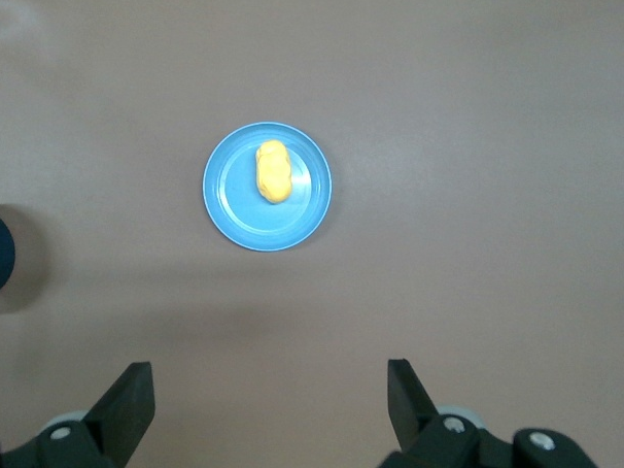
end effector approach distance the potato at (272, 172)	44 centimeters.
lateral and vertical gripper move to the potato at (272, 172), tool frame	Left by 2 centimeters; up by 8 centimeters.
